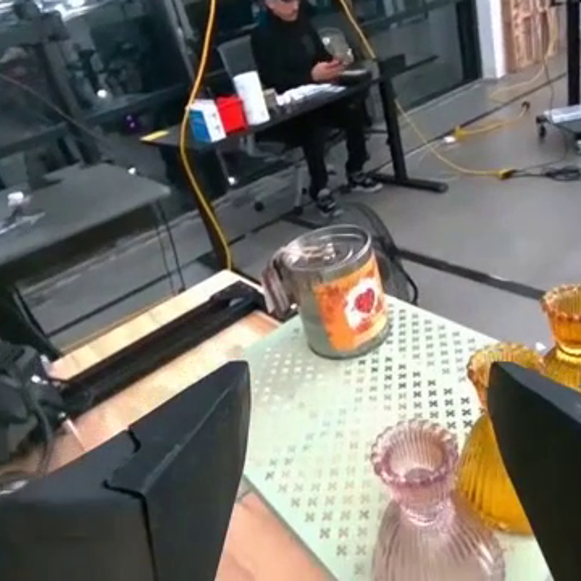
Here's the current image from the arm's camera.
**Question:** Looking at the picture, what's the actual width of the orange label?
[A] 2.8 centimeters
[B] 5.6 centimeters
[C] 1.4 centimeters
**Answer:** B

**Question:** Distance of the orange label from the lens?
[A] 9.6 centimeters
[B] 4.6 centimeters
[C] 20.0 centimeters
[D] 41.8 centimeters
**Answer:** D

